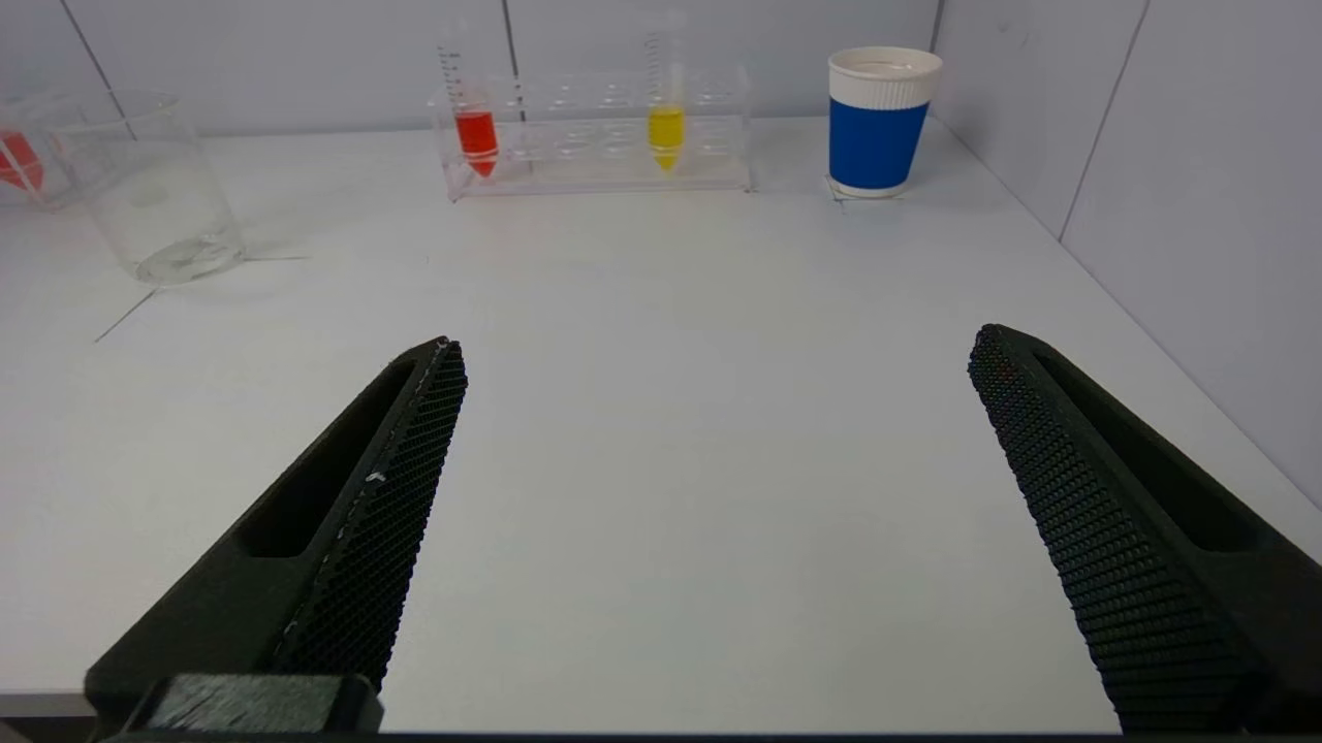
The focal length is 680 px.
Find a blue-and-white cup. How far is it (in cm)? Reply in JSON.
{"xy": [883, 75], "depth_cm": 44.3}
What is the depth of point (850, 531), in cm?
26.5
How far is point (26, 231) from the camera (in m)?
0.512
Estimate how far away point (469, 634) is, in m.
0.236
